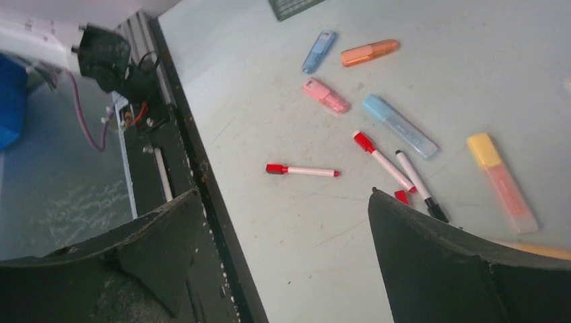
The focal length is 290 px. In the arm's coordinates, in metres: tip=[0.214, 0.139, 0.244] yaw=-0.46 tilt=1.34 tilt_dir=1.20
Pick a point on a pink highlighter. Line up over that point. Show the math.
Pink highlighter: at (316, 89)
Going straight down, the gripper lands at: (350, 251)
Gap right in the picture: about -0.029 m
Gap up in the picture: about 0.240 m
Picture right, in the arm's axes = (cos(yaw), sin(yaw)) = (cos(-0.46), sin(-0.46)) = (0.896, -0.444)
Picture up, in the arm's axes = (-sin(yaw), cos(yaw)) = (0.444, 0.896)
Move = gap right * picture right + gap up * picture up = -0.029 * (0.896, -0.444) + 0.240 * (0.444, 0.896) = (0.081, 0.228) m
Goal = tip + move = (0.214, 0.139) + (0.081, 0.228) = (0.295, 0.367) m
Length of the move = sqrt(0.081^2 + 0.228^2) = 0.242 m
Lined up to begin with (within 0.02 m)? 0.242 >= 0.02, so no
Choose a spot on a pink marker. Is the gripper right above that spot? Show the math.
Pink marker: at (359, 137)
Going straight down, the gripper lands at: (350, 251)
Gap right in the picture: about 0.027 m
Gap up in the picture: about 0.146 m
Picture right, in the arm's axes = (cos(yaw), sin(yaw)) = (cos(-0.46), sin(-0.46)) = (0.896, -0.444)
Picture up, in the arm's axes = (-sin(yaw), cos(yaw)) = (0.444, 0.896)
Move = gap right * picture right + gap up * picture up = 0.027 * (0.896, -0.444) + 0.146 * (0.444, 0.896) = (0.089, 0.119) m
Goal = tip + move = (0.214, 0.139) + (0.089, 0.119) = (0.303, 0.258) m
Length of the move = sqrt(0.089^2 + 0.119^2) = 0.149 m
Lined up (within 0.02 m)? 0.149 >= 0.02, so no
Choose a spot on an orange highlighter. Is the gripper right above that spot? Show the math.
Orange highlighter: at (516, 210)
Going straight down, the gripper lands at: (350, 251)
Gap right in the picture: about 0.177 m
Gap up in the picture: about 0.032 m
Picture right, in the arm's axes = (cos(yaw), sin(yaw)) = (cos(-0.46), sin(-0.46)) = (0.896, -0.444)
Picture up, in the arm's axes = (-sin(yaw), cos(yaw)) = (0.444, 0.896)
Move = gap right * picture right + gap up * picture up = 0.177 * (0.896, -0.444) + 0.032 * (0.444, 0.896) = (0.173, -0.050) m
Goal = tip + move = (0.214, 0.139) + (0.173, -0.050) = (0.387, 0.089) m
Length of the move = sqrt(0.173^2 + (-0.050)^2) = 0.180 m
Lined up (within 0.02 m)? 0.180 >= 0.02, so no
